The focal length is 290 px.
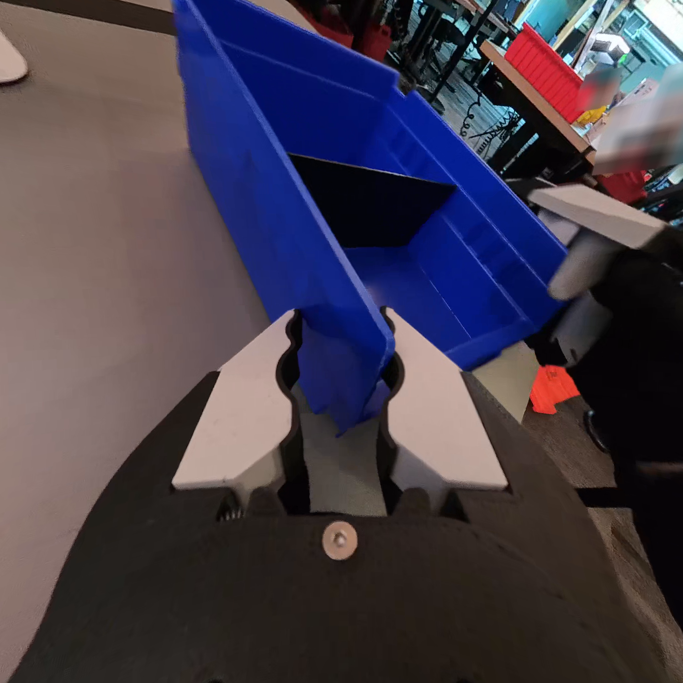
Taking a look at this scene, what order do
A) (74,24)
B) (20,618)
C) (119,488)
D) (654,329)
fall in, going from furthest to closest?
(74,24)
(654,329)
(20,618)
(119,488)

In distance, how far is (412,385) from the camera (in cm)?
8.8

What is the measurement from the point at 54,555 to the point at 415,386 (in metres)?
0.162

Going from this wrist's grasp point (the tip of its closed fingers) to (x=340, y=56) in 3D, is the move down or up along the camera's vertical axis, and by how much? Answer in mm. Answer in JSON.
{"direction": "up", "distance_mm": 233}

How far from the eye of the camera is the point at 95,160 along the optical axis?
0.684 ft

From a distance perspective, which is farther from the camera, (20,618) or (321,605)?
(20,618)

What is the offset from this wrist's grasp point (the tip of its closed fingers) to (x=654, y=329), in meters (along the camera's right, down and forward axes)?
(0.197, 0.008, 0.029)

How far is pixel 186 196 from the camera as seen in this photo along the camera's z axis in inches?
9.07

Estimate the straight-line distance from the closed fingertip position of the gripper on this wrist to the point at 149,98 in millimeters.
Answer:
293

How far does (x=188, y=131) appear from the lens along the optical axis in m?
0.234

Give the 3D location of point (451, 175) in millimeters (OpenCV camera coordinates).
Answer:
(103, -157, 270)

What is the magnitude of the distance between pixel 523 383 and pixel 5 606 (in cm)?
40.2

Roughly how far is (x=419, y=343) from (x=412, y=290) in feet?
0.624

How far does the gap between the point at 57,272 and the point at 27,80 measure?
176 mm

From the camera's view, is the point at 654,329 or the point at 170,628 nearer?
the point at 170,628

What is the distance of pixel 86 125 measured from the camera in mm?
219

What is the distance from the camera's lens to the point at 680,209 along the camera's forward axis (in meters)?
2.810

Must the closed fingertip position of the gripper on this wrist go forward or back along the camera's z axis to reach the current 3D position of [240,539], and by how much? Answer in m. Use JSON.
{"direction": "back", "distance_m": 0.102}

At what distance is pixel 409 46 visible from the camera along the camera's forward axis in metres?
3.179

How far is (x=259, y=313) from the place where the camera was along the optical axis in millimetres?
213

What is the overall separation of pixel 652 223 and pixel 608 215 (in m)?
0.021

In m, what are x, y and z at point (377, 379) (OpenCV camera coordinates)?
(0.014, 0.015, 0.112)

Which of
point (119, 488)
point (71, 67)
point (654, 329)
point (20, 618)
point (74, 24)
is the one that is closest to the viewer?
point (119, 488)

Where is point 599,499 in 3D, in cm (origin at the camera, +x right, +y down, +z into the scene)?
(36.0, 22.0, 40.0)

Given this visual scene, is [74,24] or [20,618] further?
[74,24]

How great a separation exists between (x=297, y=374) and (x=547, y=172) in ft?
7.677

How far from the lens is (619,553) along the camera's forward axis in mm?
1315
